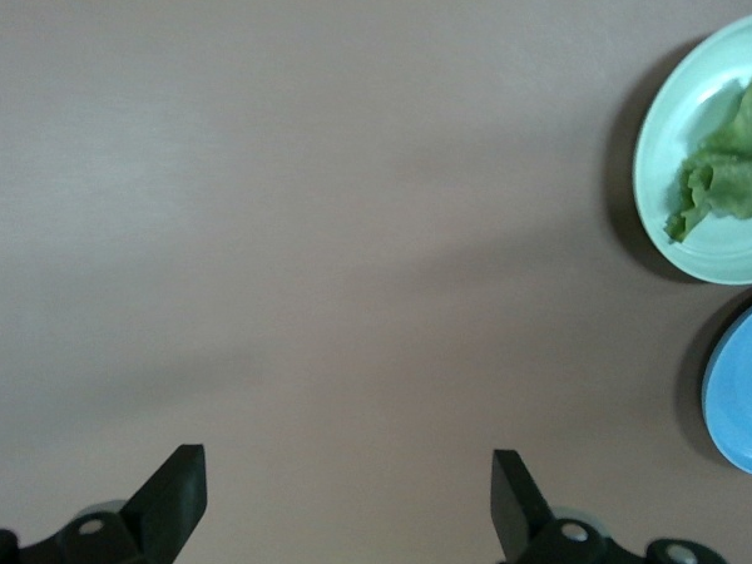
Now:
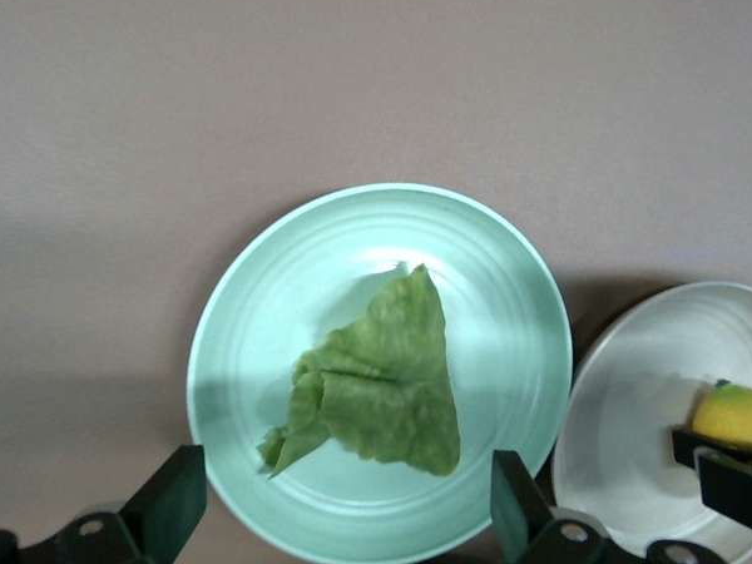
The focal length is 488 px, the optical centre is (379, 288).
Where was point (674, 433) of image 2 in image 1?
out of view
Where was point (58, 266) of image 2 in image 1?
[532, 149]
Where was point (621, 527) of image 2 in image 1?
out of view
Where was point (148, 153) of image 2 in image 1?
[568, 61]
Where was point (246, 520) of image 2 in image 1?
[679, 267]
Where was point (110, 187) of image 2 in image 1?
[551, 90]
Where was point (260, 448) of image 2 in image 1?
[665, 229]
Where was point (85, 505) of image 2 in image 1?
[568, 288]
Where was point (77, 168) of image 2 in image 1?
[532, 85]
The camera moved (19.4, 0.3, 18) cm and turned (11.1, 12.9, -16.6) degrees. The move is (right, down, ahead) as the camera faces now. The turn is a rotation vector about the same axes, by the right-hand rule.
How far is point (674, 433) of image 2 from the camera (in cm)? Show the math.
In image 1: out of view, so can't triangulate
Depth: about 31.0 cm
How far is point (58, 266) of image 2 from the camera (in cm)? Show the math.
In image 1: (532, 149)
Lens distortion: small
With the camera's turn undone = (532, 149) rotated by (-11.1, -12.9, 16.6) degrees = (433, 280)
Shift in x = 433 - 58 = 375 px
Pixels from centre = 433 - 379 = 54 px
Depth = (focal length * move right - pixels from centre * move ahead) / shift = (488 * 19.4 - 54 * 18) / 375 = (9467.2 - 972) / 375 = 8495.2 / 375 = 22.7 cm
